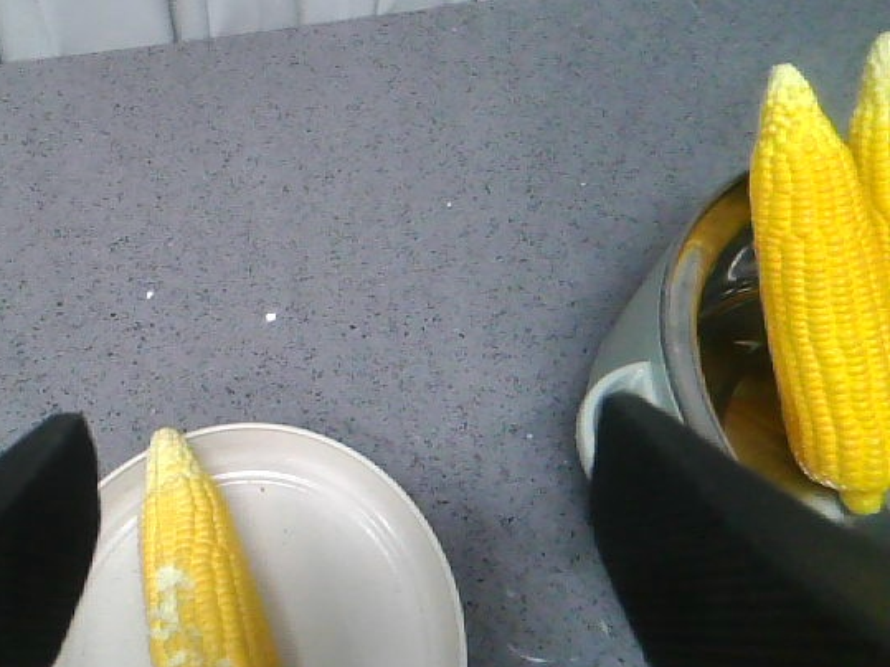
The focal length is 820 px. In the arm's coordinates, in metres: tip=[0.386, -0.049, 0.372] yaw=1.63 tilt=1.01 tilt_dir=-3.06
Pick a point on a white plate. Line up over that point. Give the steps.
White plate: pixel (349, 562)
Spot straight below the gripper: below the picture
Error right in the picture ~ 0.006 m
Error up in the picture ~ 0.065 m
Picture right, in the arm's axes = (cos(yaw), sin(yaw)) = (cos(1.63), sin(1.63)) = (-0.059, 0.998)
Picture up, in the arm's axes = (-sin(yaw), cos(yaw)) = (-0.998, -0.059)
Move = error right * picture right + error up * picture up = 0.006 * (-0.059, 0.998) + 0.065 * (-0.998, -0.059) = (-0.065, 0.002) m
Target = tip + move = (0.386, -0.049) + (-0.065, 0.002) = (0.321, -0.047) m
Distance to move = sqrt((-0.065)**2 + 0.002**2) = 0.065 m
Already lined up (within 0.02 m)? 0.065 >= 0.02, so no
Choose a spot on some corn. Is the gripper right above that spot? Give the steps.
Corn: pixel (208, 631)
Spot straight below the gripper: below the picture
Error right in the picture ~ -0.053 m
Error up in the picture ~ 0.026 m
Picture right, in the arm's axes = (cos(yaw), sin(yaw)) = (cos(1.63), sin(1.63)) = (-0.059, 0.998)
Picture up, in the arm's axes = (-sin(yaw), cos(yaw)) = (-0.998, -0.059)
Move = error right * picture right + error up * picture up = -0.053 * (-0.059, 0.998) + 0.026 * (-0.998, -0.059) = (-0.023, -0.054) m
Target = tip + move = (0.386, -0.049) + (-0.023, -0.054) = (0.363, -0.103) m
Distance to move = sqrt((-0.023)**2 + (-0.054)**2) = 0.059 m
Lined up (within 0.02 m)? 0.059 >= 0.02, so no
